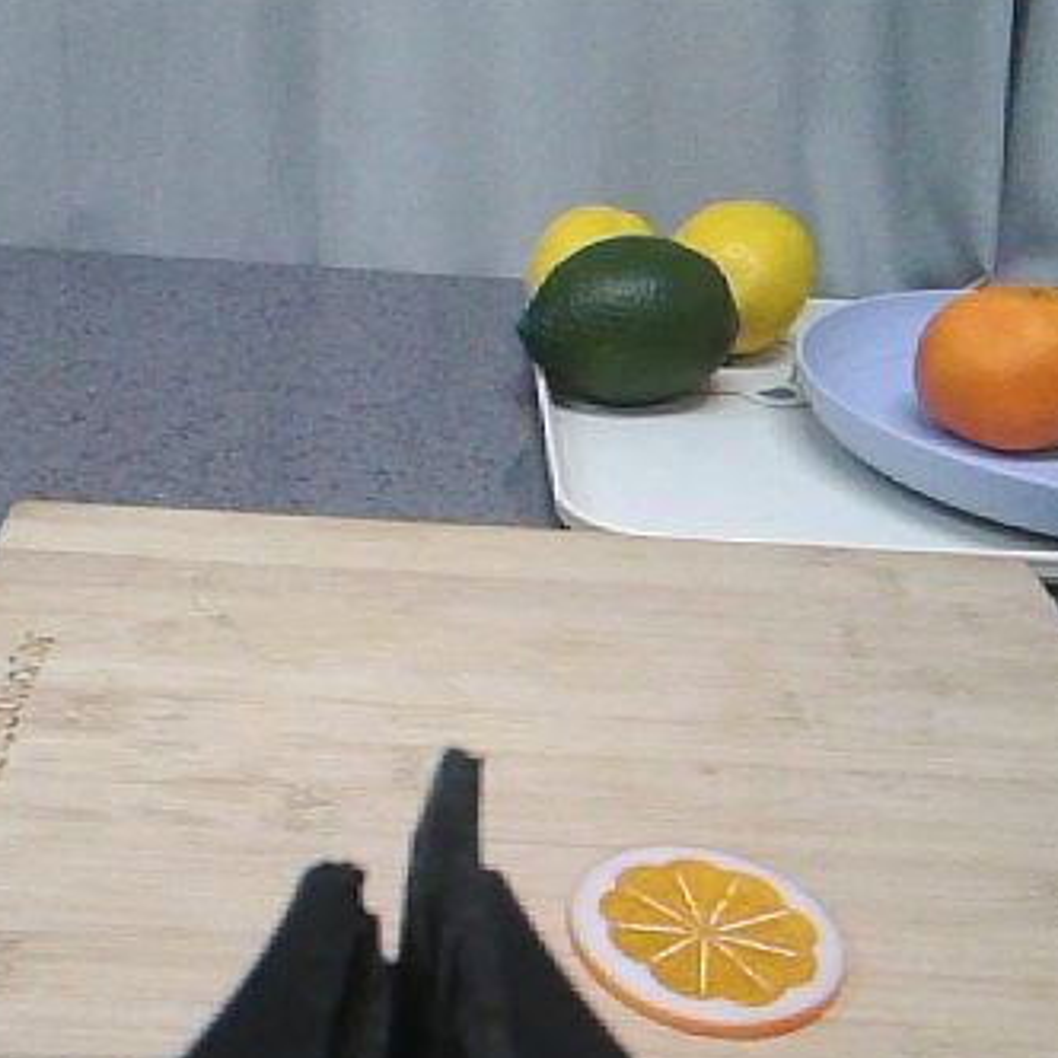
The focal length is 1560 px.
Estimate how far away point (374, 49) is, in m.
0.744
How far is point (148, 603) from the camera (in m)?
0.451
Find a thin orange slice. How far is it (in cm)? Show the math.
Position in the image: (696, 935)
Opposite edges: (574, 897), (840, 985)
Apparent size = sqrt((840 - 574)^2 + (985 - 897)^2) = 280 px
Real size ≈ 5.8 cm
Distance = focal length * real size / apparent size = 1560 * 5.8 / 280 = 32.3 cm
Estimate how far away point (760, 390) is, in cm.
67.2
